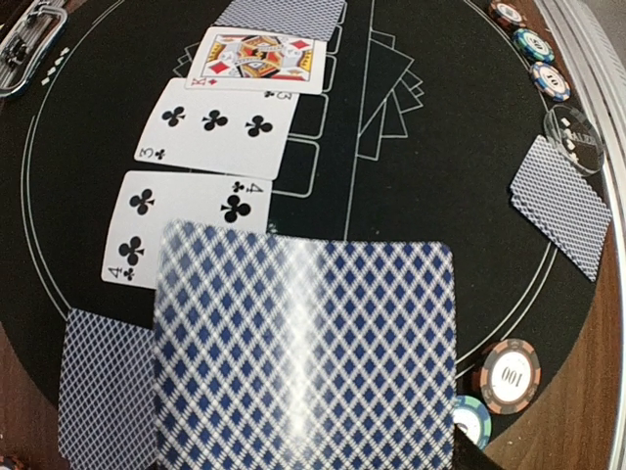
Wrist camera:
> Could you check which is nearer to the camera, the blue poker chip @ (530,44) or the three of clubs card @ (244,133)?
The three of clubs card.
